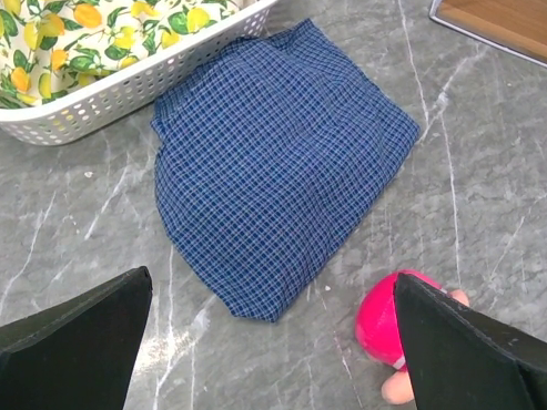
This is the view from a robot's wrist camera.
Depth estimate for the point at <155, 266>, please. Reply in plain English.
Along the camera's viewing axis, the point at <155, 266> is 40.1 cm out.
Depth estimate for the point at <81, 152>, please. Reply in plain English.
Along the camera's viewing axis, the point at <81, 152> is 43.7 cm out.
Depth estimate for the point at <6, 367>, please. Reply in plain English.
Along the camera's viewing axis, the point at <6, 367> is 7.5 cm out.
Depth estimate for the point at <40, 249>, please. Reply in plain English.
Along the camera's viewing axis, the point at <40, 249> is 39.4 cm out.
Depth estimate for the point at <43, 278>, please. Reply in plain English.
Along the camera's viewing axis, the point at <43, 278> is 38.4 cm out.
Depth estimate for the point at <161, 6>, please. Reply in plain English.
Along the camera's viewing axis, the point at <161, 6> is 44.1 cm out.
